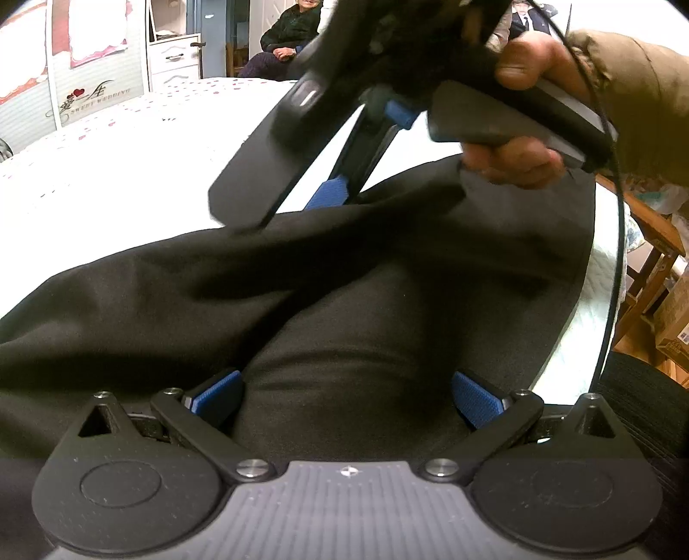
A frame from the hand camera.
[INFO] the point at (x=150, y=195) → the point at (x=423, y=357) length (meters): 0.310
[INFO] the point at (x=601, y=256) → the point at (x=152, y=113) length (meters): 0.998
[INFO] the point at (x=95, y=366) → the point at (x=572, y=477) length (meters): 0.172
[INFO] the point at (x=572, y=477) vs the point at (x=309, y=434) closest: point at (x=572, y=477)
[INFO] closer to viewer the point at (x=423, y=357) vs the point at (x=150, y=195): point at (x=423, y=357)
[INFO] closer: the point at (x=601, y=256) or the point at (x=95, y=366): point at (x=95, y=366)
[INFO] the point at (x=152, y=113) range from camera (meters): 0.656
